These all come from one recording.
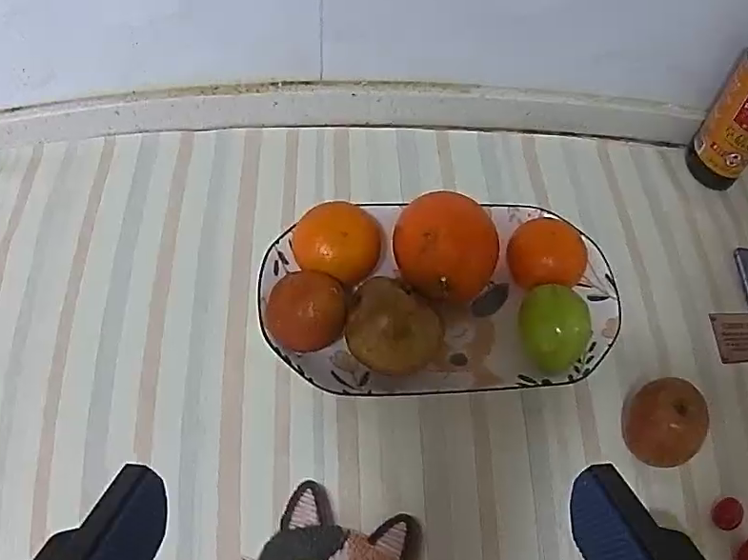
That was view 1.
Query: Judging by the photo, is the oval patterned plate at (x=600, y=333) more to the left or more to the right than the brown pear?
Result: Right.
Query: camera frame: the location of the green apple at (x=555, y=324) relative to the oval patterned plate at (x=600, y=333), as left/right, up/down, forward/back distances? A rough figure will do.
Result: Left by 0.05 metres, then up by 0.01 metres, then back by 0.04 metres.
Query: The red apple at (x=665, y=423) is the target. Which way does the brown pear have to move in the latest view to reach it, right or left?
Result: Right.
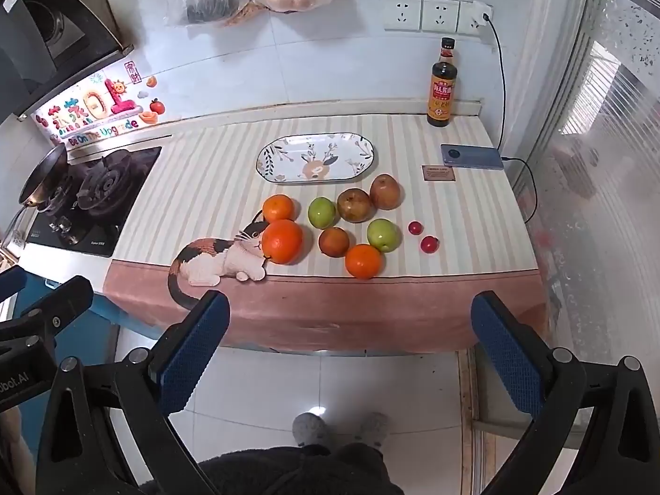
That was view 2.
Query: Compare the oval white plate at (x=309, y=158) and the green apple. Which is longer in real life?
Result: The oval white plate.
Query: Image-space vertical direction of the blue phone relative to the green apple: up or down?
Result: Up.
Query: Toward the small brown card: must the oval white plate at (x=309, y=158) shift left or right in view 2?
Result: Right.
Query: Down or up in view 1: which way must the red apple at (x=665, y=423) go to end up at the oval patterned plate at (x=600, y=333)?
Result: Up.
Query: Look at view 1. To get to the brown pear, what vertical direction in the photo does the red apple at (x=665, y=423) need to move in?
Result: Up.
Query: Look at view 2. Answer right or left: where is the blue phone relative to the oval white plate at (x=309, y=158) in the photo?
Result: Right.
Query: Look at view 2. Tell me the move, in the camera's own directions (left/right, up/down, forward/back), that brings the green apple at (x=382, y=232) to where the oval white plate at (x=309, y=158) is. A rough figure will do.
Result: Left by 0.15 metres, then up by 0.16 metres, then forward by 0.17 metres.
